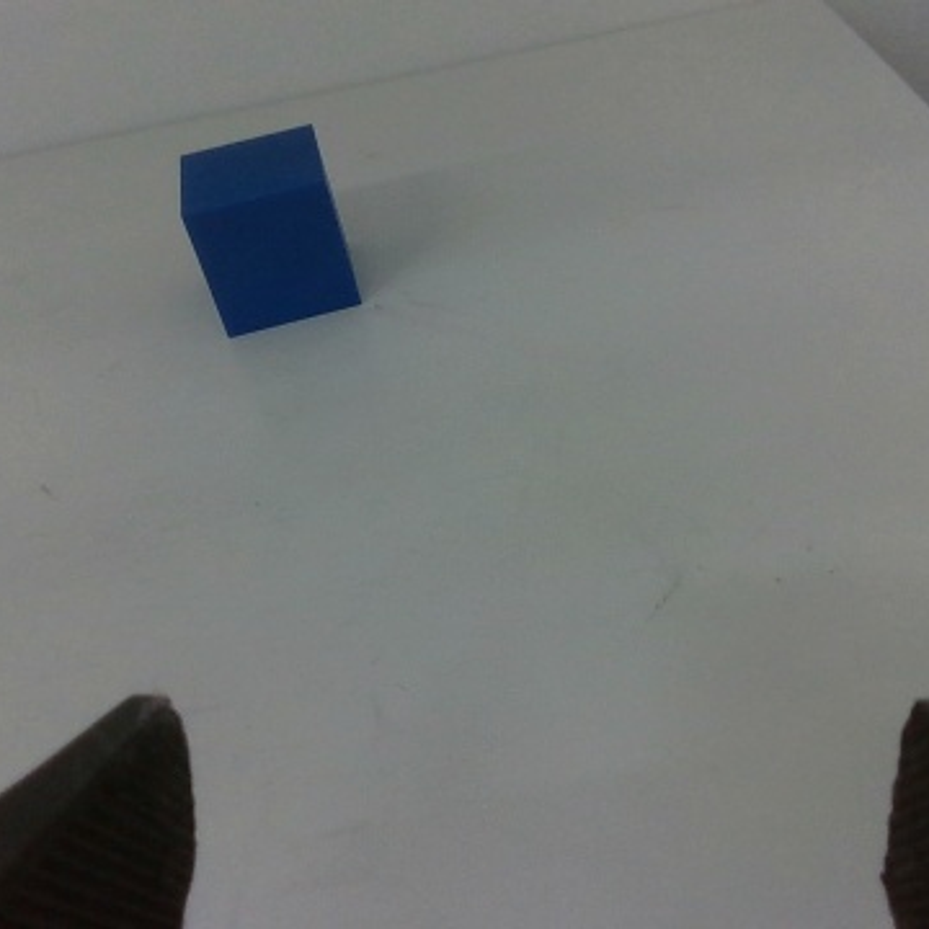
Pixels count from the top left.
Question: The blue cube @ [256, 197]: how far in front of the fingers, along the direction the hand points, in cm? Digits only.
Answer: 30.8

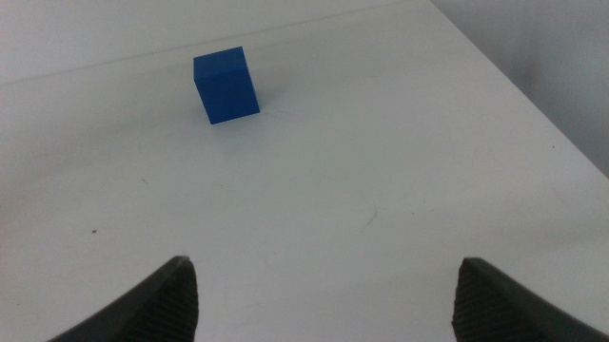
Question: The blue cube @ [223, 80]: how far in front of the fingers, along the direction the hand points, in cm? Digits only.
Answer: 31.1

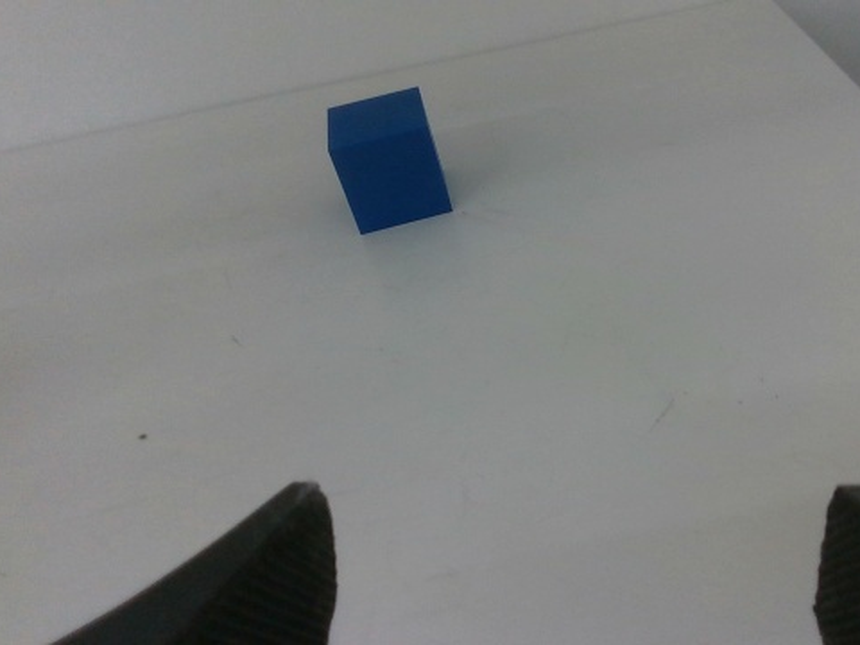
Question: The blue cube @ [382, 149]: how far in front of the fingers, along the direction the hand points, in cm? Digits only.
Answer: 31.2

